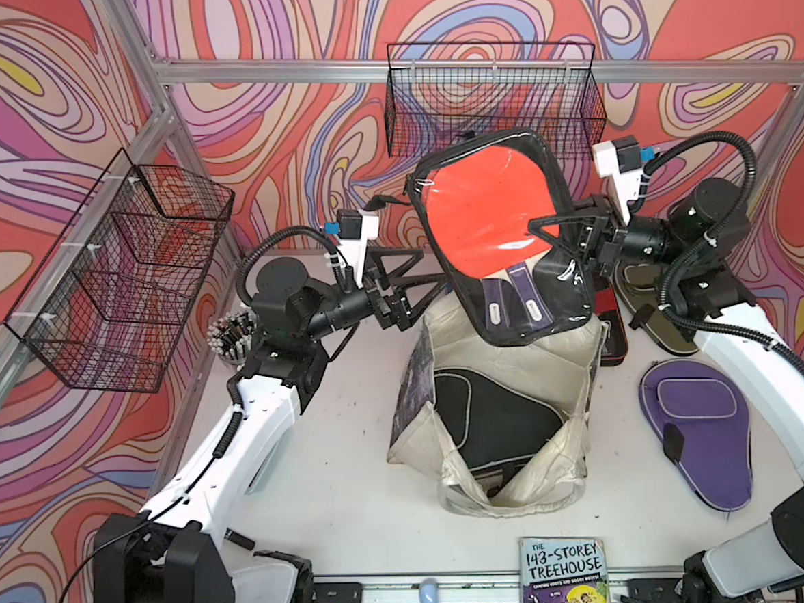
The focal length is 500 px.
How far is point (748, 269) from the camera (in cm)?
114.0
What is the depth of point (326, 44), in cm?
89.4
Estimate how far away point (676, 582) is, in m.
0.77
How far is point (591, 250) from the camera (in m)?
0.59
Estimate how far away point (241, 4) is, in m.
0.84
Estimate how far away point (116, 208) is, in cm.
76.8
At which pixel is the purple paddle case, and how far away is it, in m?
(699, 419), 0.918 m
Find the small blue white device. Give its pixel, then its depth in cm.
(429, 588), 73.3 cm
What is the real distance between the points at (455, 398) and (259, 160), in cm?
65.1
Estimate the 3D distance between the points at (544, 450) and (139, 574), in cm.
48.3
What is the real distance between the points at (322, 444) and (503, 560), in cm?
36.7
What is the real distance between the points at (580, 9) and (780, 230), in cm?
60.1
